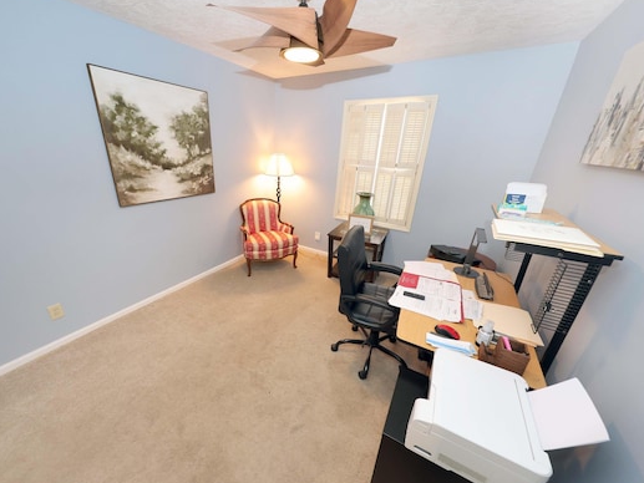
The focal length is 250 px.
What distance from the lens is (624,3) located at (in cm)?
162

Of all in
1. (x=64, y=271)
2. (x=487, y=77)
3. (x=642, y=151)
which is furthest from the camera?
(x=487, y=77)

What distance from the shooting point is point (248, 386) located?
1.64 metres

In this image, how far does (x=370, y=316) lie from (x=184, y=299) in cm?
193

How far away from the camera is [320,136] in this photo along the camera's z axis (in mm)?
3255

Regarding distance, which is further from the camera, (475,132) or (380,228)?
(380,228)

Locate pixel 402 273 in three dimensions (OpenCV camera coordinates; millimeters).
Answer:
(526, 223, 1786)

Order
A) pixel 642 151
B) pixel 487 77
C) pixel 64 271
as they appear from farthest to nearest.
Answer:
pixel 487 77 > pixel 64 271 > pixel 642 151

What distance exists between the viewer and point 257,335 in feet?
6.87

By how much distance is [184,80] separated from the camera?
2.27m

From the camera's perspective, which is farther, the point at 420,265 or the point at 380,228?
the point at 380,228

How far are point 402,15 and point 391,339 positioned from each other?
92.0 inches

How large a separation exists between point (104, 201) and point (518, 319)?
2932 millimetres

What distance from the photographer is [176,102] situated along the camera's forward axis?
7.26 ft

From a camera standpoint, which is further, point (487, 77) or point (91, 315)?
point (487, 77)

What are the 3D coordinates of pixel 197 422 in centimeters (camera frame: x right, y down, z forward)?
(-76, 108, 138)

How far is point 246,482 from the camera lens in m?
1.16

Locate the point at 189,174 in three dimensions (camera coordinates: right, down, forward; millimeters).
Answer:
(-1395, -685, 2476)

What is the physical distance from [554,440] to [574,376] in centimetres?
61

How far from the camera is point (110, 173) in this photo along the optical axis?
188cm

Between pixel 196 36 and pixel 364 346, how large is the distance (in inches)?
116

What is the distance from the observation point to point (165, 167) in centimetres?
224

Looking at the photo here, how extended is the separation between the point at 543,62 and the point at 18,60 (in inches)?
148
